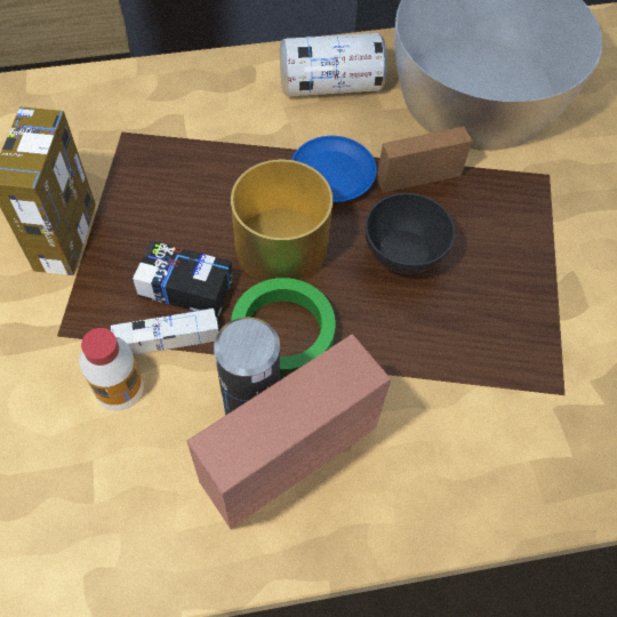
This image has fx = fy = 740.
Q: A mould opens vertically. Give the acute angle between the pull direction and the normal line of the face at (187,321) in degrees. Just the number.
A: 0
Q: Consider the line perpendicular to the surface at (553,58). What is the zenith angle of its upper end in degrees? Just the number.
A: 72
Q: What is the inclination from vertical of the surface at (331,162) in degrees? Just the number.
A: 90
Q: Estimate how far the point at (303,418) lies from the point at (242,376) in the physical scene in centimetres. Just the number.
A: 6
